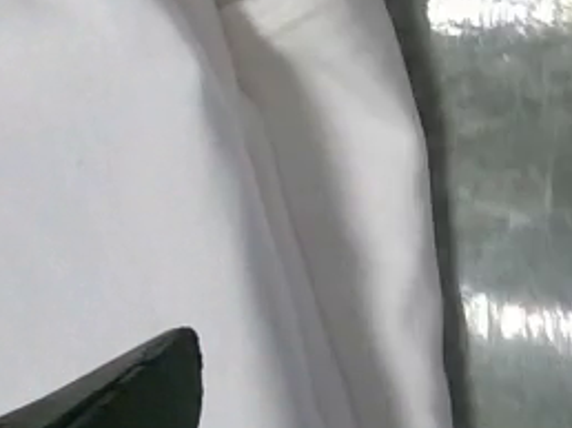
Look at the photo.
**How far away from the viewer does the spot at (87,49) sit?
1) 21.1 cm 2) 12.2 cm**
1

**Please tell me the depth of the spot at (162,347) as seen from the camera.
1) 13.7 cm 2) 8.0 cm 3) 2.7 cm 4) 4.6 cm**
1

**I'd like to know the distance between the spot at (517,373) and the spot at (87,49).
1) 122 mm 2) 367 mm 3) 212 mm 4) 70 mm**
1

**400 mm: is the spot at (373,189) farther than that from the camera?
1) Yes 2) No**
2

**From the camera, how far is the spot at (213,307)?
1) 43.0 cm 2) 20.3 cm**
2

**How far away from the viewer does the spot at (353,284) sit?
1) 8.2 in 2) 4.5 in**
1

